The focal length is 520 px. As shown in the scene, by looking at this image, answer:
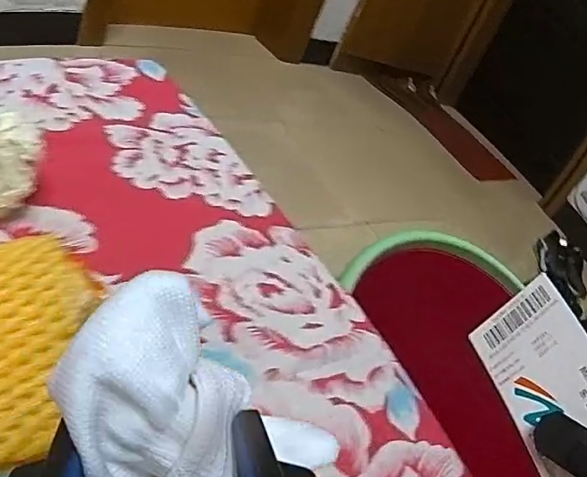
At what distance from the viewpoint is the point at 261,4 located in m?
2.16

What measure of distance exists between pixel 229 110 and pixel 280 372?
1469 mm

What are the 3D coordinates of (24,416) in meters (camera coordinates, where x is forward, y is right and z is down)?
(0.139, -0.083, 0.056)

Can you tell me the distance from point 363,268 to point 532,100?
2.46 metres

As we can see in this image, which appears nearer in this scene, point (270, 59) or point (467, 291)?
point (467, 291)

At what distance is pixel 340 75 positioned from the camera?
7.531 feet

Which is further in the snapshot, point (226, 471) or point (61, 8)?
point (61, 8)

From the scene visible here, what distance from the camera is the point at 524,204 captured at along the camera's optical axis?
7.153 ft

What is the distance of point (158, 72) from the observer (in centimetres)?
40.6

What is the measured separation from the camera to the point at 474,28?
2.43 m

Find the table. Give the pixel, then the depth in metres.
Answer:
(260, 274), 0.272 metres

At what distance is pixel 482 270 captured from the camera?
0.43 metres

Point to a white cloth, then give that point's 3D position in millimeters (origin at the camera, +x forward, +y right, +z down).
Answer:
(151, 407), at (100, -29, 35)

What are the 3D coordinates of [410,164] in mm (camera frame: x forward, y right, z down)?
(1885, 444, -277)

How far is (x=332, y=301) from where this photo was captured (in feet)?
0.91

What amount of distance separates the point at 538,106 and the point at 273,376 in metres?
2.60

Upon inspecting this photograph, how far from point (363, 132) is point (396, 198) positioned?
38.7 cm

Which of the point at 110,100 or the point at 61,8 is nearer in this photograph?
the point at 110,100

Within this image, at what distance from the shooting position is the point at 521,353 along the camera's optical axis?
0.705 ft
